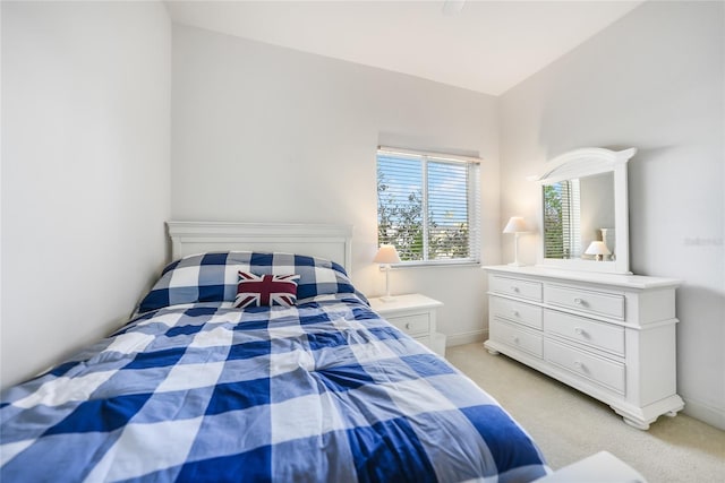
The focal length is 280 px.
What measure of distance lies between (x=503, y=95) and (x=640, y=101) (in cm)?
129

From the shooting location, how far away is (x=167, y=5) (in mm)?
1910

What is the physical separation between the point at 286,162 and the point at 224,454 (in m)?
2.11

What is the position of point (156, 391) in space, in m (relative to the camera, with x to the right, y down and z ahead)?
(-0.51, 0.37, 0.68)

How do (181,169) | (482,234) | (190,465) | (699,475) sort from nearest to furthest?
1. (190,465)
2. (699,475)
3. (181,169)
4. (482,234)

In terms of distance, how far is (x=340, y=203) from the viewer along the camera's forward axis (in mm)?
2428

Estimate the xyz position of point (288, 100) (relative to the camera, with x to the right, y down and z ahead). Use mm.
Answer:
(-620, -1183, 2303)

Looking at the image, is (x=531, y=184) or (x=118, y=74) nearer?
(x=118, y=74)

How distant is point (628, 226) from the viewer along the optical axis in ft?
6.31

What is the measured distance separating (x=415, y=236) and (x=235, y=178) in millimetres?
1690

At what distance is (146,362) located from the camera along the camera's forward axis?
2.83 ft

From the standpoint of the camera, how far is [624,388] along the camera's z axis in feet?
5.25

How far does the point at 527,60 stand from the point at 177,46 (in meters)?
2.89

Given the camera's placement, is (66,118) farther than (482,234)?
No

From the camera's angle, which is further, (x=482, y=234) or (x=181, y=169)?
(x=482, y=234)

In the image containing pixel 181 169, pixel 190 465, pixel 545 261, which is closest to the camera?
pixel 190 465

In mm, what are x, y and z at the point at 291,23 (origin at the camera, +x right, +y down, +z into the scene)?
(-525, -1622, 2045)

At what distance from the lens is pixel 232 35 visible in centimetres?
218

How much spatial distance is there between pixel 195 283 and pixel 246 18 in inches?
75.4

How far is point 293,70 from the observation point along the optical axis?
2332 mm

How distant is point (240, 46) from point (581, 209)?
3013 millimetres

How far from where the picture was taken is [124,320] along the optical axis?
1465 mm

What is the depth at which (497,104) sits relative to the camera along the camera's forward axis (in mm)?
3023
